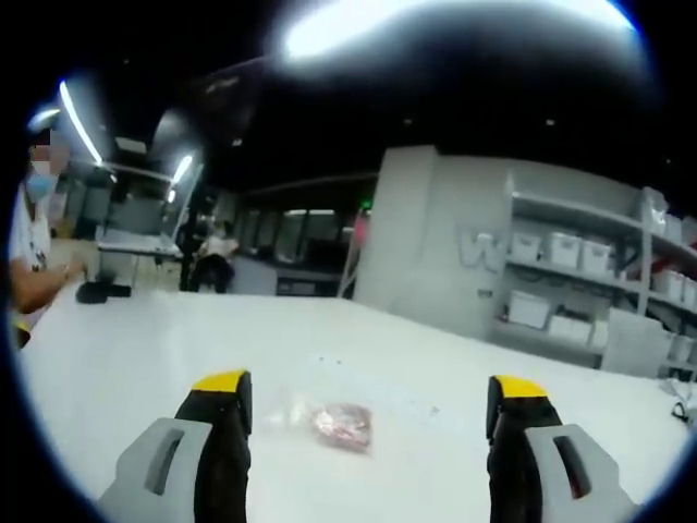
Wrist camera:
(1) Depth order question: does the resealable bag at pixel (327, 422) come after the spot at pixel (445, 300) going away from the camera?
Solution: Nope.
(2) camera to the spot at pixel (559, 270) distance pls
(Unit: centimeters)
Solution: 138.3 centimeters.
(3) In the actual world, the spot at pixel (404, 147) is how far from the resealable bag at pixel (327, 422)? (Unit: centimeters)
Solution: 329.1 centimeters
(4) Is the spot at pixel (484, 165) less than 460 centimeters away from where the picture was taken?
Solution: Yep.
